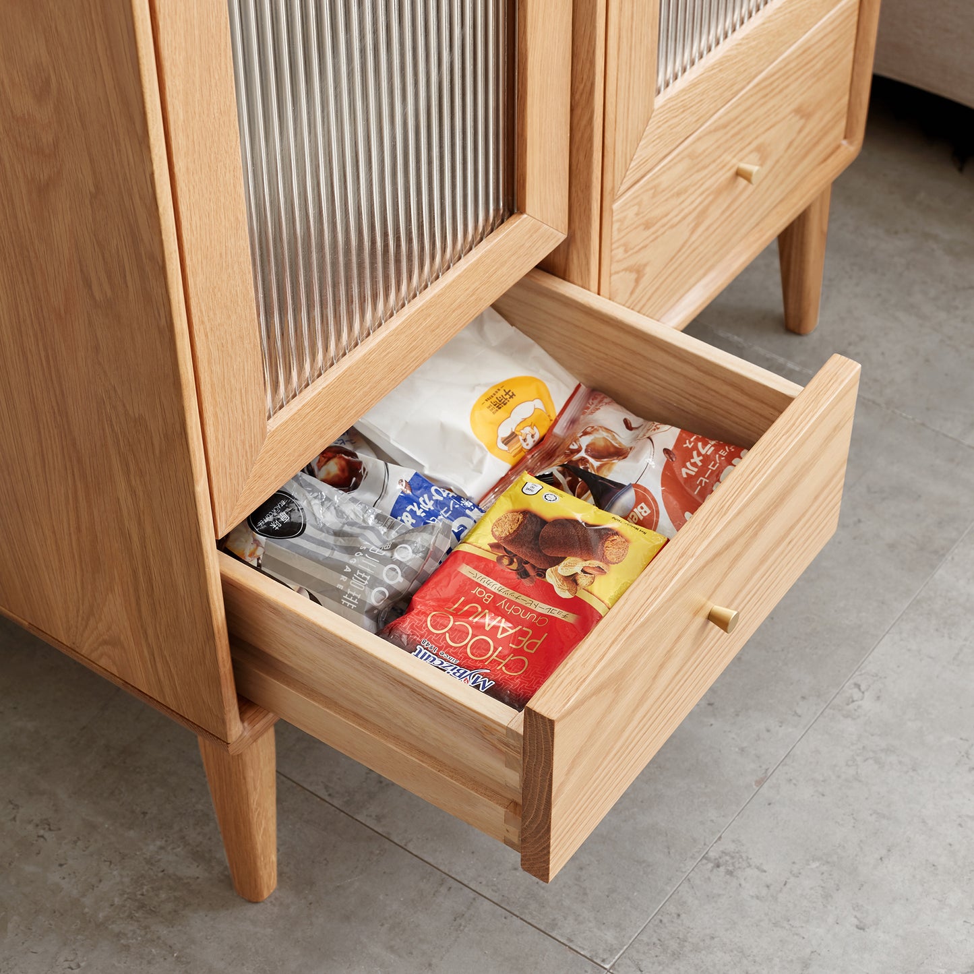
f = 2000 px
how far apart the white plastic bag at x=472, y=407 and the snack package at x=523, y=589
I need it in cm. Round it. Digits only. Answer: 19
In the actual world, the blue snack package at x=391, y=486 is how far from the gray coffee package at x=339, y=549, in cm? Round it. Digits only. Answer: 8
What's the depth of the gray coffee package at x=339, y=549 in this frame, in cm? Round it. Digits only. Answer: 141
how far away is the blue snack package at x=391, y=486 from the camera in this shot
I need it in cm. Round it. Digits only. Answer: 146
Estimate the real-world distance between the surface at x=435, y=305 and the surface at x=493, y=389. I need it in cm. Round it. Digits only. Answer: 16
Length of the straight line joining the surface at x=604, y=253 and the surface at x=168, y=193, in cm? Round it. Digits only. Answer: 51
Distance of the snack package at x=523, y=589 from camera < 180 cm? Yes or no? Answer: yes
Tell me if the white plastic bag at x=472, y=407 is nearer to the camera than 90 cm. Yes or no? Answer: no
